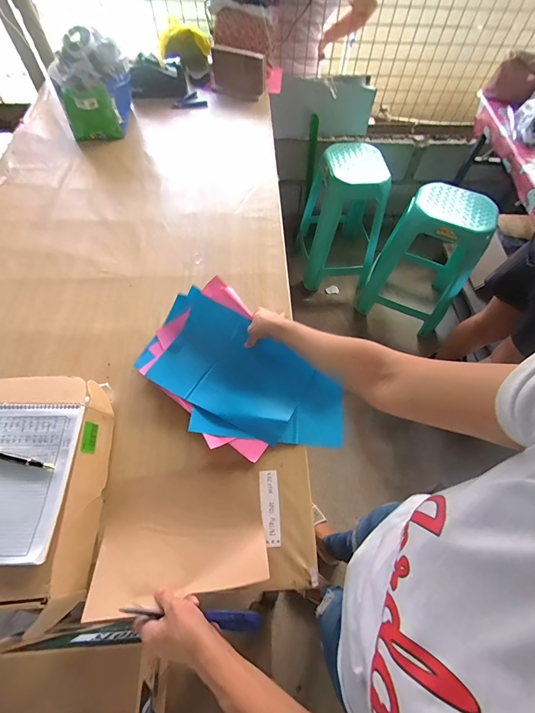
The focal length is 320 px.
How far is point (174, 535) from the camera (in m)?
0.486
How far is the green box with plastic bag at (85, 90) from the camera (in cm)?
98.8
